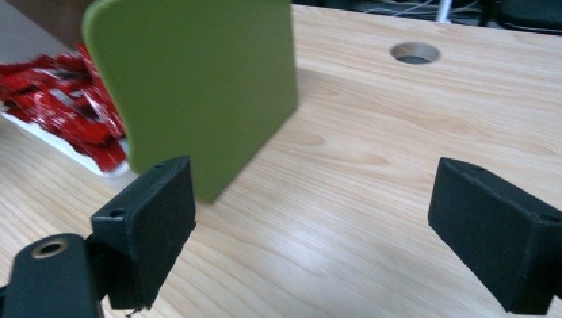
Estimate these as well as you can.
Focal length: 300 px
Measure the straight-line distance from the spot at 482,26 to the lid at 201,79.
[1] 61.0 inches
[2] 38.1 inches
-> [2]
How far is the spot at 127,37 from the spot at 241,60?
[1] 2.8 inches
[2] 1.6 inches
-> [1]
The lid at 201,79 and the spot at 241,60: which of them is farther from the lens?
[1] the lid at 201,79
[2] the spot at 241,60
-> [2]
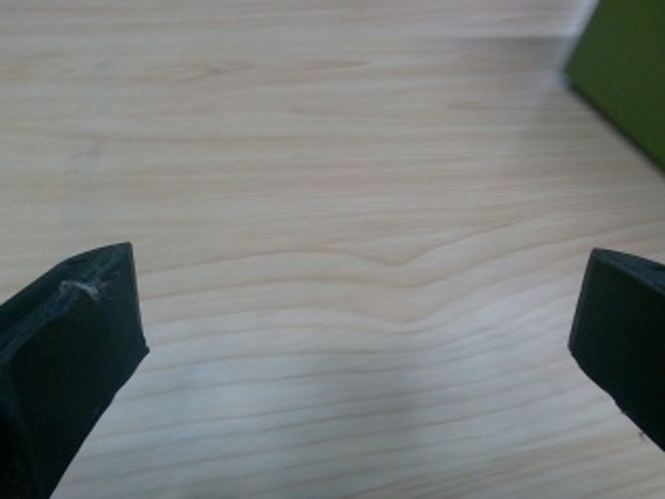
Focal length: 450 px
Measure the straight-line distance from the spot at 200,111 to the spot at 489,468.
[1] 2.1 inches
[2] 15.3 inches
[3] 4.1 inches
[4] 7.9 inches
-> [4]
How far is the spot at 123,364 from the spot at 524,342?
[1] 7.8 inches
[2] 5.2 inches
-> [2]
The spot at 123,364 and the spot at 219,215: which of them is farther from the lens?
[1] the spot at 219,215
[2] the spot at 123,364
-> [1]
